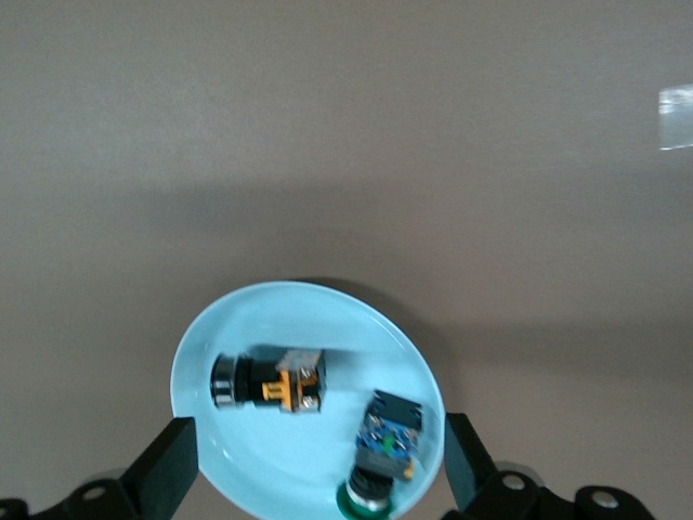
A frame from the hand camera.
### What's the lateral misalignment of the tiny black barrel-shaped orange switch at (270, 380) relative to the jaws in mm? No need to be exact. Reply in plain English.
The lateral move that lines the hand up with the tiny black barrel-shaped orange switch at (270, 380) is 37mm left.

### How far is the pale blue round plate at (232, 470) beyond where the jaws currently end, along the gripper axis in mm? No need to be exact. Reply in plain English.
The remaining forward travel before the fingers are even with the pale blue round plate at (232, 470) is 134mm.

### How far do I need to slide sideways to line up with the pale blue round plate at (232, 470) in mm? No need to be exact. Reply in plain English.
Seen from the wrist camera, the pale blue round plate at (232, 470) is offset from the fingertips by 76mm left.

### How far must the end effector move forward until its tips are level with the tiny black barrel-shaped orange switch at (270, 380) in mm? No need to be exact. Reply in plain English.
The axial distance from the jaws to the tiny black barrel-shaped orange switch at (270, 380) is 82mm.

